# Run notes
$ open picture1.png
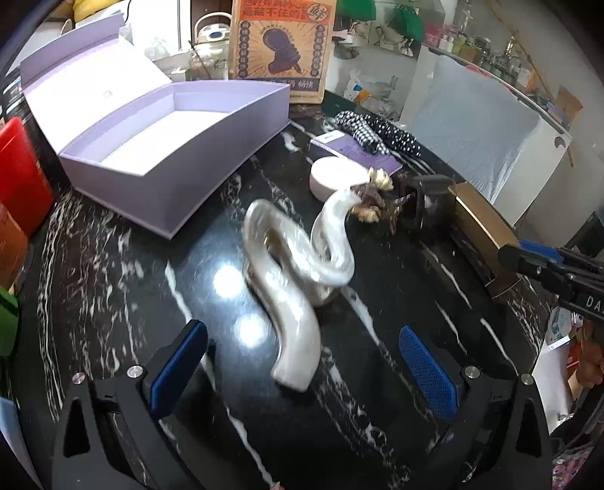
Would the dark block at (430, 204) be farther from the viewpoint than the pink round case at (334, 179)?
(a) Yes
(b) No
b
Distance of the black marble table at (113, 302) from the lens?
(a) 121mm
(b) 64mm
a
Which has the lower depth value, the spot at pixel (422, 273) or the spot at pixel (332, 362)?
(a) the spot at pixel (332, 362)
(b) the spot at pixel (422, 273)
a
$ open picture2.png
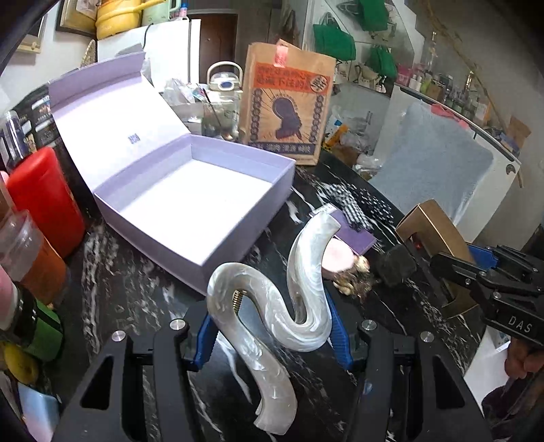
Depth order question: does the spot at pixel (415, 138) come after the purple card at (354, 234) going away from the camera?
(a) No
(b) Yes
b
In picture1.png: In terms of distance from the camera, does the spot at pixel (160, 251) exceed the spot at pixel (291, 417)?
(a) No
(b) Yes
b
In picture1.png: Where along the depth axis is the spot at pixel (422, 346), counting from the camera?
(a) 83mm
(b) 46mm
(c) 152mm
a
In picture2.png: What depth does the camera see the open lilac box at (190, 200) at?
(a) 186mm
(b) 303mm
b
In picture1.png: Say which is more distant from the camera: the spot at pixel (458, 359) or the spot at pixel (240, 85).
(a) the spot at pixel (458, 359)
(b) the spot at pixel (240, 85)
b
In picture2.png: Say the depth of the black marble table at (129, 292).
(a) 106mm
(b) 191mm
b
